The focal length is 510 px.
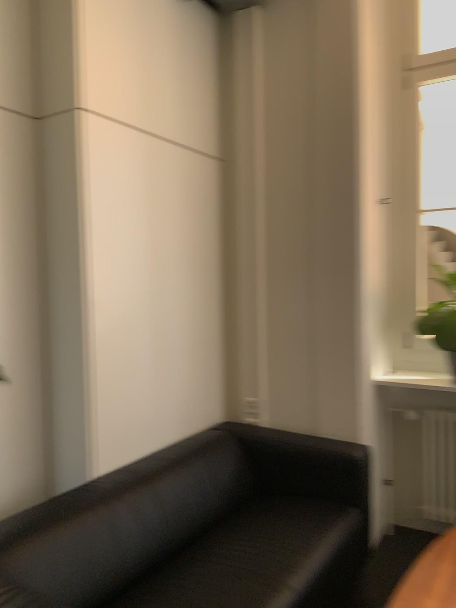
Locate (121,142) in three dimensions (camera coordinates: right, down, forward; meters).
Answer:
(-0.47, -0.70, 2.22)

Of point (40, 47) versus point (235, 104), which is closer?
point (40, 47)

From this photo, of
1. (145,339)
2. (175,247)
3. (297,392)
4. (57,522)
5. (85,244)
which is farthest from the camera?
(297,392)

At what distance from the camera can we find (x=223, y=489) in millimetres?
2354

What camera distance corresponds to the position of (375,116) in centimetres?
269

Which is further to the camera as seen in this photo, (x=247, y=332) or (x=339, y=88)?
(x=247, y=332)

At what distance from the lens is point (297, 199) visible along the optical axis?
8.97 ft

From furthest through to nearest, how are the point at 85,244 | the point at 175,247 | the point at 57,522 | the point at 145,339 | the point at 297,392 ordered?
the point at 297,392
the point at 175,247
the point at 145,339
the point at 85,244
the point at 57,522

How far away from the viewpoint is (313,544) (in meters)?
1.92

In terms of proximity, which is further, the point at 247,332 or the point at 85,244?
the point at 247,332

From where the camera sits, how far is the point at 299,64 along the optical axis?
269 cm

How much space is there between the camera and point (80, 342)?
206 centimetres

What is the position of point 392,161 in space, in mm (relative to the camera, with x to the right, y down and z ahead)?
(951, -822, 2955)

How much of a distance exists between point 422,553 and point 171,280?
1.60 metres

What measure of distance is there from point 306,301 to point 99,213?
120 cm

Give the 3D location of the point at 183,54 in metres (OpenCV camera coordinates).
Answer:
(-0.24, -1.27, 2.60)

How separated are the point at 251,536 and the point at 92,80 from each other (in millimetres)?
1946

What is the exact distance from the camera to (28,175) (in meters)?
2.10

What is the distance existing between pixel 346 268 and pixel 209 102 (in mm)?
1201

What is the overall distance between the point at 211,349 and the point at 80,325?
3.12 feet

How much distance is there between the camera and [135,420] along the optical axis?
2.31 m

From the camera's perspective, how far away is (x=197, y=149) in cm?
271

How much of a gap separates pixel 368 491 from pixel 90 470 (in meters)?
1.27
